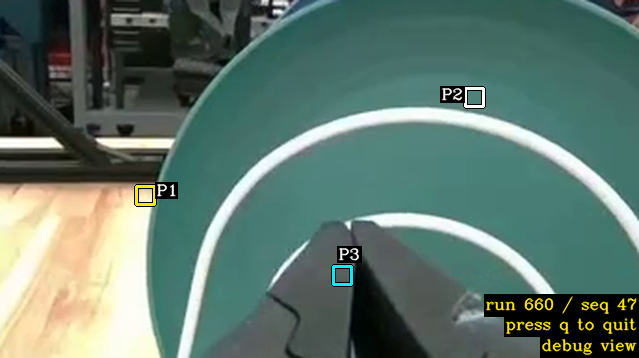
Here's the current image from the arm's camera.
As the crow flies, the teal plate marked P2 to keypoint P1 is 49 centimeters.
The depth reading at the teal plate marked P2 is 23 centimeters.
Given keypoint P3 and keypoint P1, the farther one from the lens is keypoint P1.
